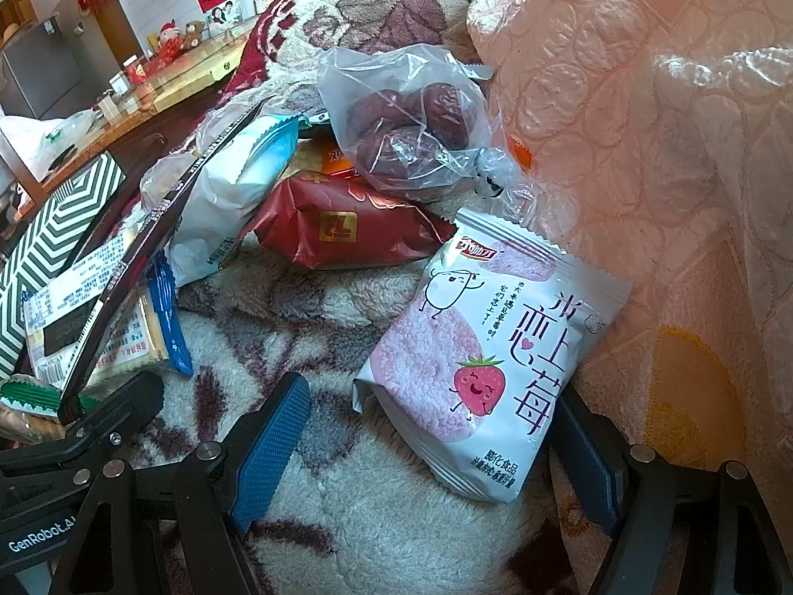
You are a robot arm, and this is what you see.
Sliding the pink strawberry snack packet at pixel column 475, row 360 over to the white-blue packet at pixel column 235, row 195 would move it in the image in this vertical direction: up.
Moving the pink strawberry snack packet at pixel column 475, row 360 over to the red packet at pixel column 340, row 225 requires a horizontal shift in the frame to the left.
In this picture, the white-blue packet at pixel column 235, row 195 is positioned, with respect to the pink strawberry snack packet at pixel column 475, row 360, to the left.
The way the red packet at pixel column 340, row 225 must go, vertically in the frame, to land at the pink strawberry snack packet at pixel column 475, row 360 is down.
